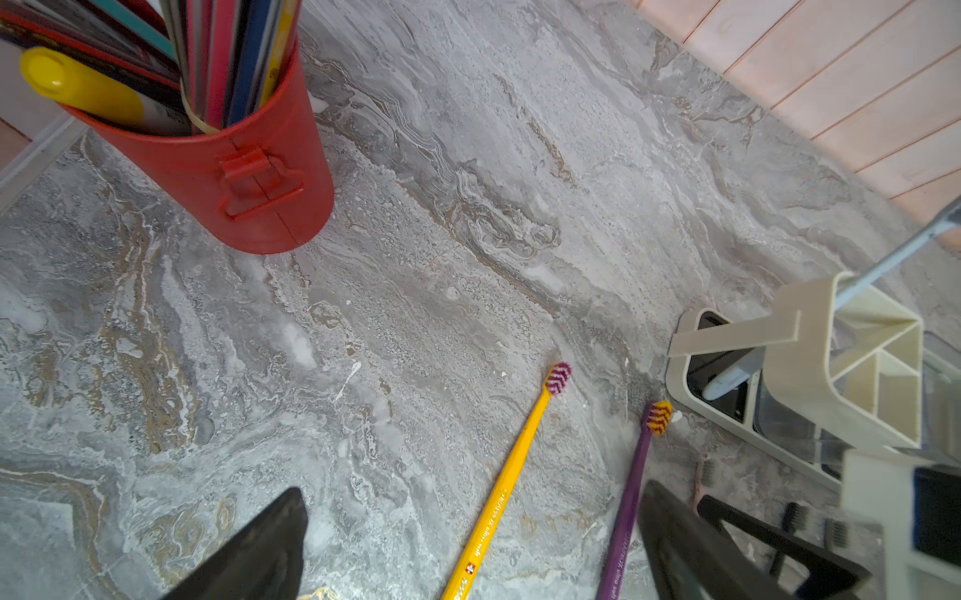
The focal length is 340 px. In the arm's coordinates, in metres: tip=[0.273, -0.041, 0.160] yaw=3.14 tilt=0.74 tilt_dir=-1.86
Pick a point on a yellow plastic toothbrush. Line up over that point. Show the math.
Yellow plastic toothbrush: at (472, 557)
Going straight down, the gripper lands at: (418, 436)
Offset right in the picture ≈ 0.036 m
Offset up in the picture ≈ -0.070 m
Picture right, in the arm's axes = (cos(yaw), sin(yaw)) = (cos(3.14), sin(3.14)) = (-1.000, 0.002)
Picture up, in the arm's axes = (-sin(yaw), cos(yaw)) = (-0.002, -1.000)
Move = offset right × picture right + offset up × picture up = 0.036 × (-1.000, 0.002) + (-0.070) × (-0.002, -1.000) = (-0.036, 0.070) m
New position = tip + move = (0.273, -0.041) + (-0.036, 0.070) = (0.237, 0.029) m
Length of the move = √((-0.036)² + 0.070²) = 0.079 m
Lined up before the move (within 0.02 m)? 0.079 ≥ 0.02, so no
